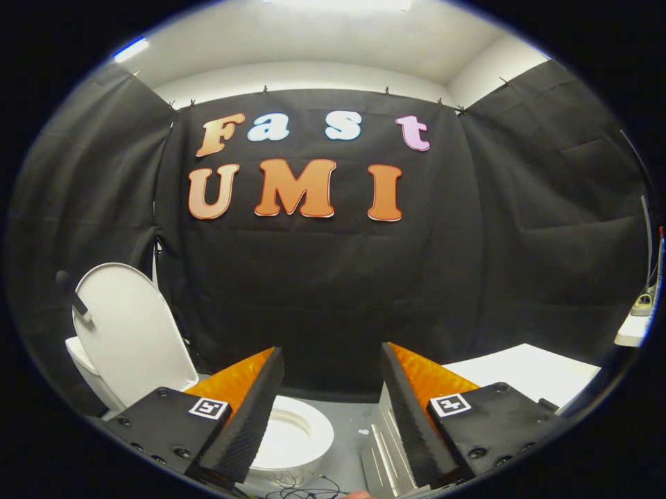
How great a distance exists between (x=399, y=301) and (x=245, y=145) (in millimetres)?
1398

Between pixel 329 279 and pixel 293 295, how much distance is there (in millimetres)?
218

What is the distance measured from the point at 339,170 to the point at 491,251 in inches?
41.26

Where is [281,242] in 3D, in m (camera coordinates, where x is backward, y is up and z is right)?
(-1.156, 0.040, -0.271)

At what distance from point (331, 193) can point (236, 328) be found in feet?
3.486

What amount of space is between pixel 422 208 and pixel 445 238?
0.226 metres

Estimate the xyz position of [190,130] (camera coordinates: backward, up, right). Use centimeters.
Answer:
(-110.6, 97.4, -101.0)

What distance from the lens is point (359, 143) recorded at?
1.158 m

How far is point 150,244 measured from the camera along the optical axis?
1.079m

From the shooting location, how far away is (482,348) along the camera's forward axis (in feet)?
3.516

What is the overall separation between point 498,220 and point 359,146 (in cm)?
96.7

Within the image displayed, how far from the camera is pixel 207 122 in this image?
3.750 feet

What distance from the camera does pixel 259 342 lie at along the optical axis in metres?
1.171

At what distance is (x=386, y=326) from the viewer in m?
1.137

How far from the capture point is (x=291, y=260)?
1.153 meters

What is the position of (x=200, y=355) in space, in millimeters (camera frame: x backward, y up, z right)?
(-1210, -863, -954)

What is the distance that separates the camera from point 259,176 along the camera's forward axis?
116.2 cm

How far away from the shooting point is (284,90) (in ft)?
3.801
